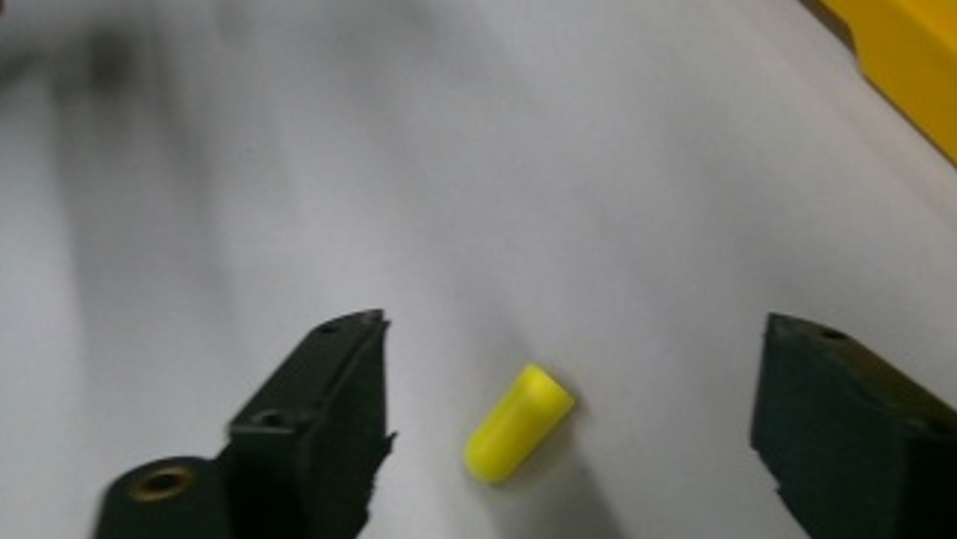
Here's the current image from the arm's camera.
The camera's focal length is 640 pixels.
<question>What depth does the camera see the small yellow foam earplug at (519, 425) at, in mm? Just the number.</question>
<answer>128</answer>
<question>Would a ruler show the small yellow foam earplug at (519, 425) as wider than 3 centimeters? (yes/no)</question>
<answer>no</answer>
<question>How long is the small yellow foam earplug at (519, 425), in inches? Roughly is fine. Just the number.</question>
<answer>1</answer>
